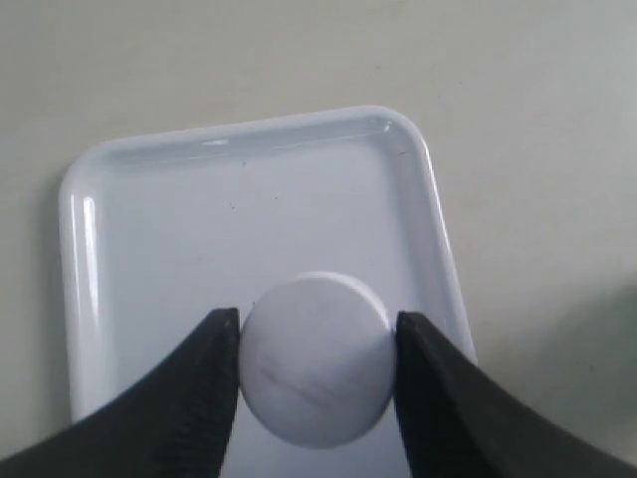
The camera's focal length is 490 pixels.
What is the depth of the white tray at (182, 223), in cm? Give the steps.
Real size: about 20.7 cm
Edges: (65, 284), (443, 227)
Size in the image = sqrt((443 - 65)^2 + (284 - 227)^2) = 382 px
Depth = focal length * real size / size in the image = 490 * 20.7 / 382 = 26.6 cm
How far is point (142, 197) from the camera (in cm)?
28.1
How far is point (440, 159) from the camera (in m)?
0.279
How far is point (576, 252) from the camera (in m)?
0.260
